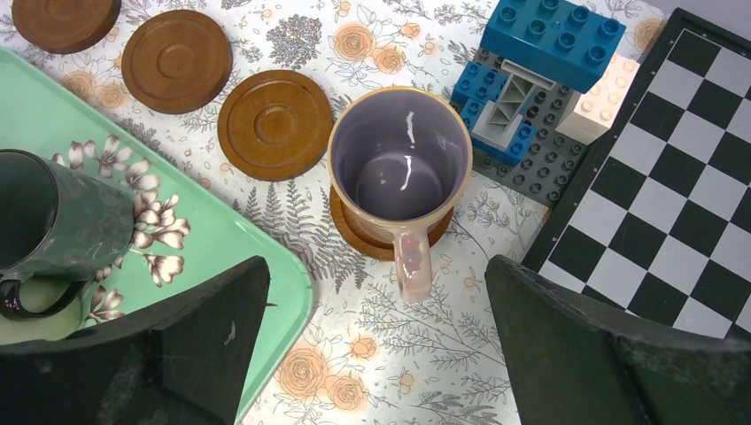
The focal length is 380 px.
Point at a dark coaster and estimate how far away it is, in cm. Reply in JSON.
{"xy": [178, 50], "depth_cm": 38.3}
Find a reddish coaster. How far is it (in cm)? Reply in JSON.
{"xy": [64, 26], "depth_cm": 39.3}
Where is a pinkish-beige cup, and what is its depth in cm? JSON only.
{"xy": [399, 145], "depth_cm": 31.7}
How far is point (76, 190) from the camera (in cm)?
28.5
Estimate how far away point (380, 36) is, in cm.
38.1
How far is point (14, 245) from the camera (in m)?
0.266
